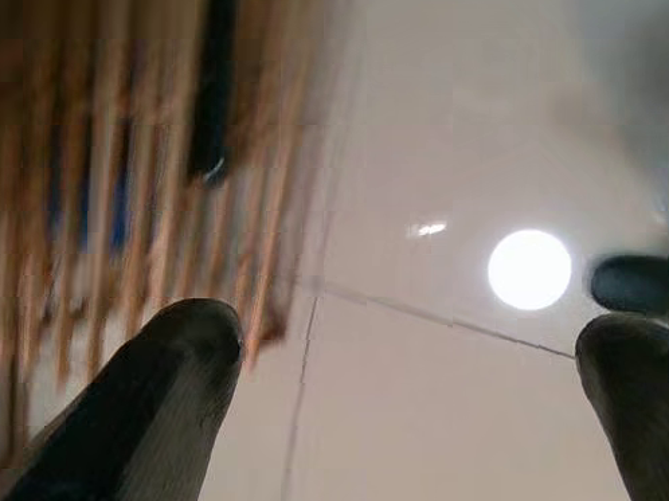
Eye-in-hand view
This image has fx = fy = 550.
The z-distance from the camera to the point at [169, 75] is 45.9 cm.
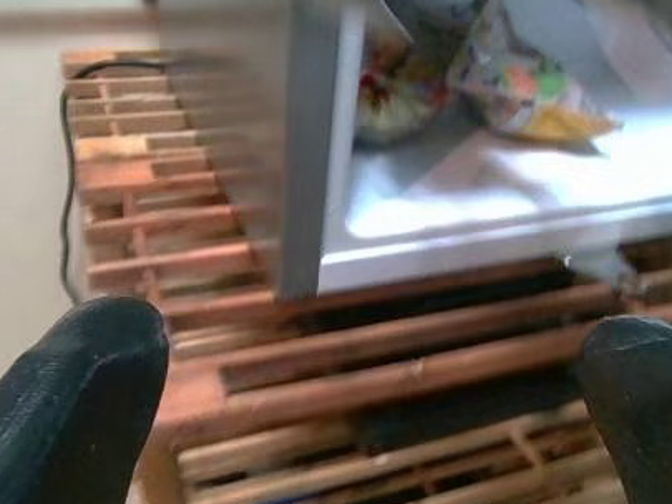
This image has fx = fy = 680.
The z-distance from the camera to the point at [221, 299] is 37.3 cm.
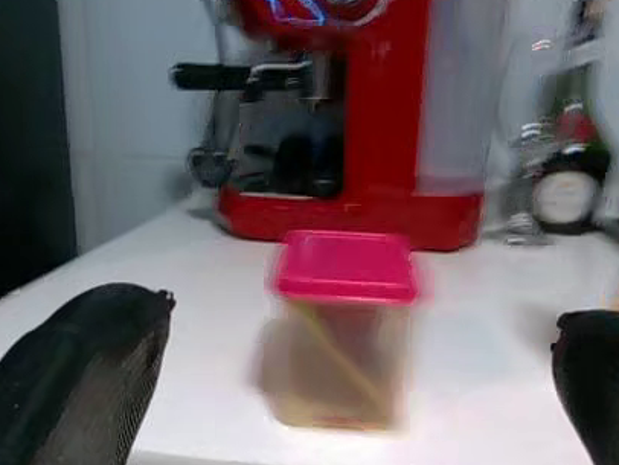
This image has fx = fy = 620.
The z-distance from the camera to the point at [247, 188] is 55.9 cm.
